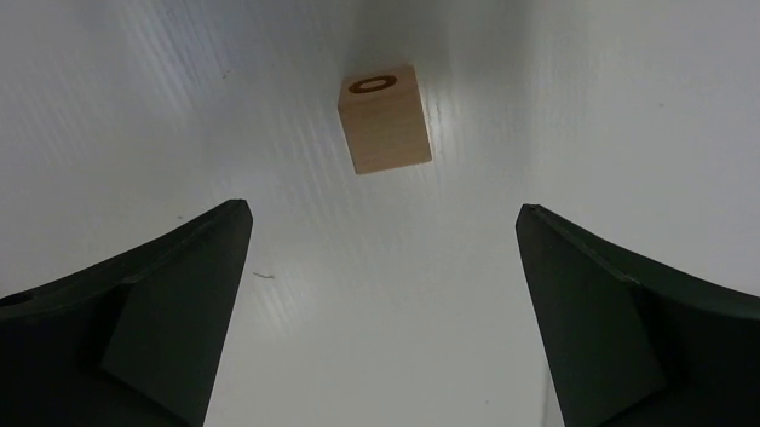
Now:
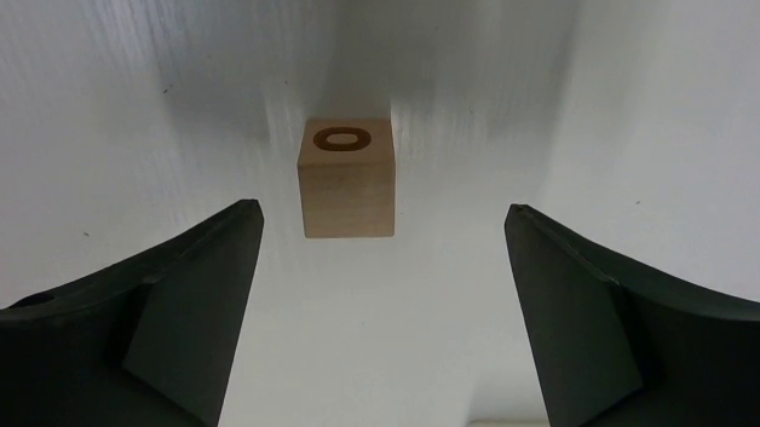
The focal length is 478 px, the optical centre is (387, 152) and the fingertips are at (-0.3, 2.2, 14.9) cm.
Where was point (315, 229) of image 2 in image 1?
[363, 165]
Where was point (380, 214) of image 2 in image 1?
[416, 141]
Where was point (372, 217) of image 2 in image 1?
[410, 145]
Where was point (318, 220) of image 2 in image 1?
[365, 156]
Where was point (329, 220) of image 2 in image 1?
[374, 155]
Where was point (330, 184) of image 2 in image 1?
[368, 120]
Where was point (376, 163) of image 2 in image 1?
[403, 94]
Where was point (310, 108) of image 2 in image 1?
[343, 66]
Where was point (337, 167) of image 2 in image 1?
[370, 104]
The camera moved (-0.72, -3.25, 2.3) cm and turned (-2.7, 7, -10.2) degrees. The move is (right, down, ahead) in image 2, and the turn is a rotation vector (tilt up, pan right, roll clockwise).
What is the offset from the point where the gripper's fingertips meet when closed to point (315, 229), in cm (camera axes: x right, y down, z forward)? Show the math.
In image 1: (363, 165)
Lens distortion: small
With the camera's turn undone = (363, 165) rotated by (2.7, -7, 10.2) degrees = (304, 133)
Parallax in y = 133 - 229 = -96 px
Pixels from centre = 133 - 152 = -19 px
Depth = (focal length * move down - pixels from centre * move ahead) / parallax = (478 * (-3.25) - (-19) * 2.3) / (-96) = (-1553.5 - (-43.7)) / (-96) = -1509.8 / (-96) = 15.7 cm
Right of the camera = (x - centre x) * depth / focal length = (315 - 387) * 15.7 / 478 = -2.4 cm
Down from the camera = (y - centre y) * depth / focal length = (229 - 152) * 15.7 / 478 = 2.5 cm
From the fingertips = (right, down, depth) - fingertips = (-2.4, 2.5, 15.7) - (-0.3, 2.2, 14.9) = (-2.1, 0.3, 0.8) cm
Would the fingertips close on that exact spot? maybe
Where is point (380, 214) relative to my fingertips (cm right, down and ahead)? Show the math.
In image 1: (416, 141)
Lens distortion: small
With the camera's turn undone = (416, 141) rotated by (2.7, -7, 10.2) degrees = (361, 119)
Parallax in y = 119 - 214 = -95 px
Pixels from centre = 119 - 152 = -33 px
Depth = (focal length * move down - pixels from centre * move ahead) / parallax = (478 * (-3.25) - (-33) * 2.3) / (-95) = (-1553.5 - (-75.9)) / (-95) = -1477.6 / (-95) = 15.6 cm
Right of the camera = (x - centre x) * depth / focal length = (380 - 387) * 15.6 / 478 = -0.2 cm
Down from the camera = (y - centre y) * depth / focal length = (214 - 152) * 15.6 / 478 = 2.0 cm
From the fingertips = (right, down, depth) - fingertips = (-0.2, 2.0, 15.6) - (-0.3, 2.2, 14.9) = (0.1, -0.2, 0.7) cm
Would the fingertips close on that exact spot? yes
